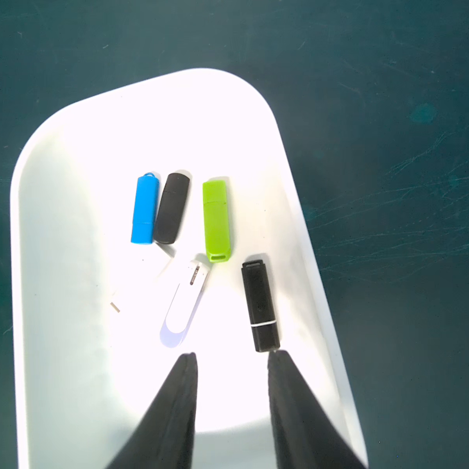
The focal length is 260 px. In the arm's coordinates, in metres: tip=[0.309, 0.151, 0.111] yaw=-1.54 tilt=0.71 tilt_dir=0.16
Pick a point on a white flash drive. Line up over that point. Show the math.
White flash drive: pixel (140, 280)
Spot straight below the gripper: (243, 335)
Error right in the image ≈ -0.082 m
Error up in the image ≈ 0.038 m
Image right, in the arm's axes = (cos(yaw), sin(yaw)) = (cos(-1.54), sin(-1.54)) = (0.031, -1.000)
Image up, in the arm's axes = (-sin(yaw), cos(yaw)) = (1.000, 0.031)
Move = error right × image right + error up × image up = -0.082 × (0.031, -1.000) + 0.038 × (1.000, 0.031) = (0.035, 0.083) m
Goal = tip + move = (0.309, 0.151) + (0.035, 0.083) = (0.344, 0.234) m
Length of the move = √(0.035² + 0.083²) = 0.090 m
Lined up before moving (within 0.02 m)? 0.090 ≥ 0.02, so no
